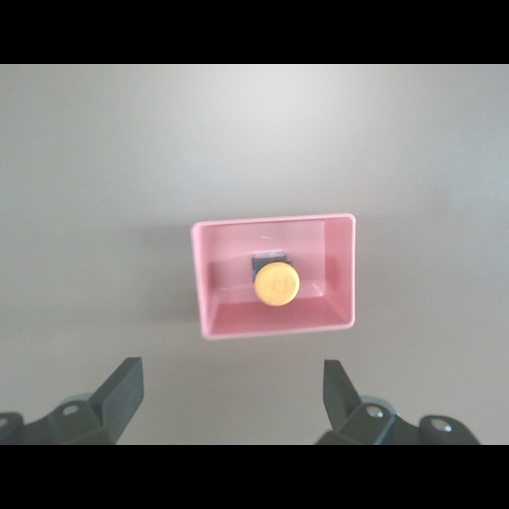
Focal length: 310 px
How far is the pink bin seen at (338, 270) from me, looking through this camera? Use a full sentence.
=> The distance between the camera and the pink bin seen at (338, 270) comes out to 31.5 cm.
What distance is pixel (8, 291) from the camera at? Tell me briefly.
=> The camera sees pixel (8, 291) at a depth of 33.1 cm.
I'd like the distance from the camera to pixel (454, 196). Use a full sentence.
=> From where the picture was taken, pixel (454, 196) is about 34.6 cm away.
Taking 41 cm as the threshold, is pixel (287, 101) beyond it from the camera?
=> No
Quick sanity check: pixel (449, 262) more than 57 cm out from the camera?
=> No
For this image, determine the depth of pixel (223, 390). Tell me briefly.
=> Pixel (223, 390) lies at roughly 37.0 cm from the camera.
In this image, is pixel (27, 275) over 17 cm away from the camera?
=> Yes
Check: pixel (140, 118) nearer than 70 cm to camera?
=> Yes
